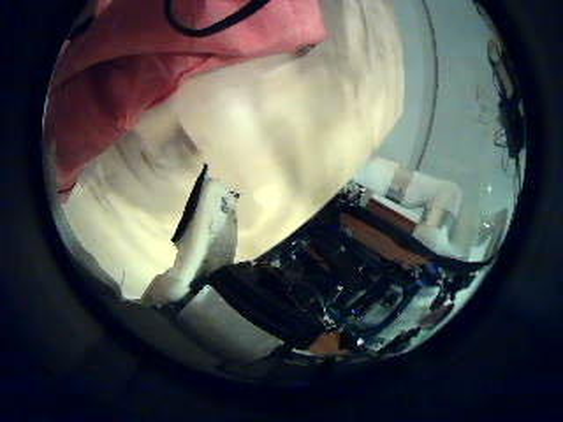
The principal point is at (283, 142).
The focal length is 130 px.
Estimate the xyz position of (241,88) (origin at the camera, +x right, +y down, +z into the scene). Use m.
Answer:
(-0.034, -0.044, 0.103)

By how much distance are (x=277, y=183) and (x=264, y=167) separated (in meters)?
0.030

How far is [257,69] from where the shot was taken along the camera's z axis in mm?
104

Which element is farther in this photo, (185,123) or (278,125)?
(278,125)

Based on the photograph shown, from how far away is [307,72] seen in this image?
0.132 meters

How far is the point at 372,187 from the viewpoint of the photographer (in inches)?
11.87

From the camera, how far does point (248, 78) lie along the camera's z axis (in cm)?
10.3

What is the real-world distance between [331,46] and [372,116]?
7.30 inches

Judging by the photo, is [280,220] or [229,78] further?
[280,220]

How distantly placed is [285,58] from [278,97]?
0.127 ft

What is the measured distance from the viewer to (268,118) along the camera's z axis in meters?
0.124

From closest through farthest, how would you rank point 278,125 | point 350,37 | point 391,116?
1. point 278,125
2. point 350,37
3. point 391,116

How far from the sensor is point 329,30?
0.428 ft

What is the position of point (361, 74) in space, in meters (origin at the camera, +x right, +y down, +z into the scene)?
(0.132, -0.115, 0.190)

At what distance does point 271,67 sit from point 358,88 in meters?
0.159

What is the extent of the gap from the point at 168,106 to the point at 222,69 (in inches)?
1.96

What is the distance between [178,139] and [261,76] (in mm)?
86

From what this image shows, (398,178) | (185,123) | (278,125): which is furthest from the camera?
(398,178)

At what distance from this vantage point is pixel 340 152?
0.702ft

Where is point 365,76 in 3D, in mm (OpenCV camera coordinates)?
(145, -118, 198)

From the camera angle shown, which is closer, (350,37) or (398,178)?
(350,37)

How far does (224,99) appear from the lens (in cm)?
9.8

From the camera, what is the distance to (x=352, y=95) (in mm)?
190
